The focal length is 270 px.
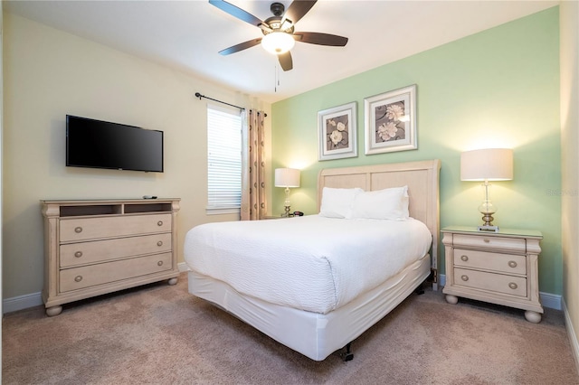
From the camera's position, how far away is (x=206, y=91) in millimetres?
3912

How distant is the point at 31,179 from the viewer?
254 centimetres

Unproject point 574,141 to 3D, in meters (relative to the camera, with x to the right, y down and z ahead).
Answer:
(1.87, -0.34, 1.78)

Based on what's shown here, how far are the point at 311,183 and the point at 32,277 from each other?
341cm

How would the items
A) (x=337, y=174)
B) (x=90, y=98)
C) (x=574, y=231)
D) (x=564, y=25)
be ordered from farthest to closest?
(x=337, y=174), (x=90, y=98), (x=564, y=25), (x=574, y=231)

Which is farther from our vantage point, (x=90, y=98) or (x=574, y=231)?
(x=90, y=98)

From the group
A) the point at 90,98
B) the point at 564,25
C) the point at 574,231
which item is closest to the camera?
the point at 574,231

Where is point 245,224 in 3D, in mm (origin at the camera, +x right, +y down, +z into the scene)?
(-388, 284, 2395)

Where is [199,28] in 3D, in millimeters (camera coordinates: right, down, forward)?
(-887, -1618, 2668)

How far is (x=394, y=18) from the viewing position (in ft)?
8.36

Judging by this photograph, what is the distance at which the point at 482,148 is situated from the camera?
2.59 m

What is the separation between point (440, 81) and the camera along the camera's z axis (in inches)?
120

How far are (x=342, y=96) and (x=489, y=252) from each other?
2.64 meters

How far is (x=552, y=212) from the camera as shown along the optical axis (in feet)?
8.01

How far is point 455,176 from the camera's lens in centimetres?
296

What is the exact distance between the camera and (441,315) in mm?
2279

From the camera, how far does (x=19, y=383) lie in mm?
1520

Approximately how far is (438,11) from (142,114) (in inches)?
130

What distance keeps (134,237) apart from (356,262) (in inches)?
92.4

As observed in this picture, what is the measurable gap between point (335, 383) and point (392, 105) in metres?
3.03

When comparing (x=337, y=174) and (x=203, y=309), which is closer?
(x=203, y=309)

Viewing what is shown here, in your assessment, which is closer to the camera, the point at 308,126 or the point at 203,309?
the point at 203,309

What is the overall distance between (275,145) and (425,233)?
2.93 m
